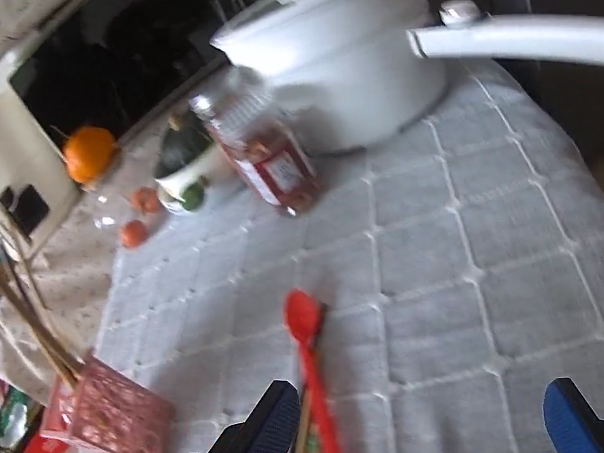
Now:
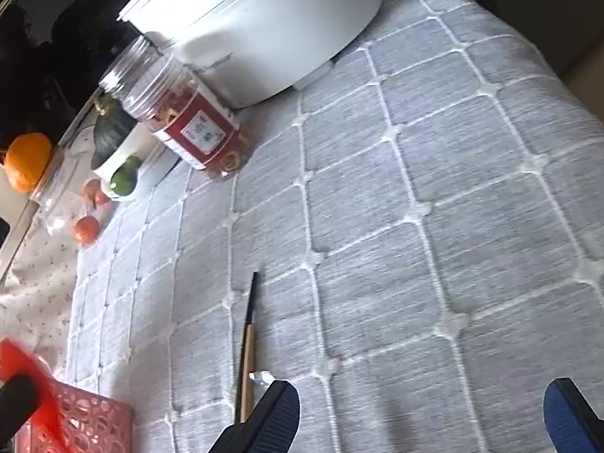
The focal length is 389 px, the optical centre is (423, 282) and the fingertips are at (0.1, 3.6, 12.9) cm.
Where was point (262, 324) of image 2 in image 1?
[328, 348]
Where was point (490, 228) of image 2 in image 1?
[532, 293]
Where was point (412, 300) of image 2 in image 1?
[466, 343]
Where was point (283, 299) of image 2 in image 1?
[350, 330]
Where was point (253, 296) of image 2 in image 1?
[320, 323]
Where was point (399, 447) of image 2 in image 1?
out of view
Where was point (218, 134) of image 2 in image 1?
[297, 176]
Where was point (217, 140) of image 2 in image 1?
[295, 181]
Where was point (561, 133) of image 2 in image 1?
[592, 224]
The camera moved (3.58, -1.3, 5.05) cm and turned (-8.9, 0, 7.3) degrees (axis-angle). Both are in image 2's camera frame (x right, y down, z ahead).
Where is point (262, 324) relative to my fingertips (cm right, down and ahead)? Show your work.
Match in image 1: (328, 348)
Lens distortion: too large to triangulate
Depth by eye ≈ 22.7 cm
Right of the camera ≈ -10.0 cm
Down from the camera ≈ 2.6 cm
From the fingertips = (right, down, depth) - fingertips = (-10.0, 2.6, 22.7) - (0.1, 3.6, 12.9) = (-10.1, -1.0, 9.8) cm
Is that point where the fingertips would close? no
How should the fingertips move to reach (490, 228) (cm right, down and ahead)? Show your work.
Match in image 1: (532, 293)
Lens distortion: too large to triangulate
Depth by eye ≈ 19.6 cm
Right of the camera = (x - centre x) × depth / focal length = (490 - 423) × 19.6 / 389 = 3.4 cm
Down from the camera = (y - centre y) × depth / focal length = (228 - 282) × 19.6 / 389 = -2.7 cm
From the fingertips = (right, down, depth) - fingertips = (3.4, -2.7, 19.6) - (0.1, 3.6, 12.9) = (3.3, -6.3, 6.7) cm
Is that point where the fingertips would close? no
